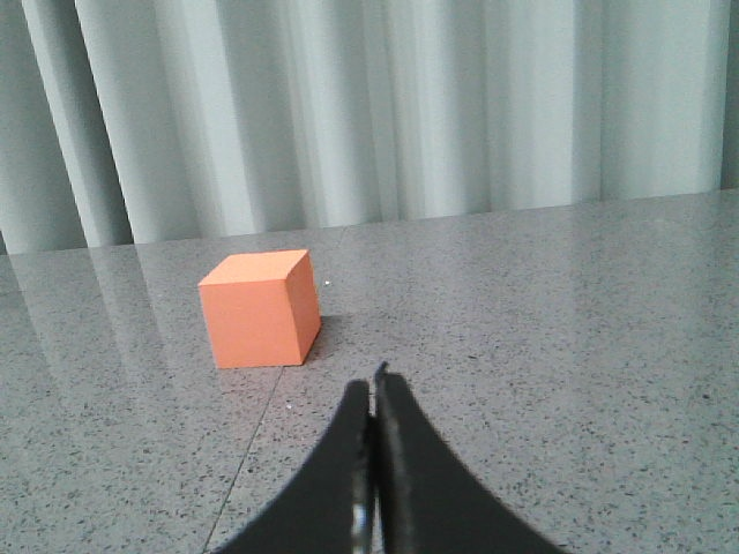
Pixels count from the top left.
Prompt: What's the depth to the orange cube near x=260, y=299?
Response: I'd say 368 mm.

Prompt: Exceeds 200 mm in width: the orange cube near x=260, y=299? Reply YES or NO.
Response: NO.

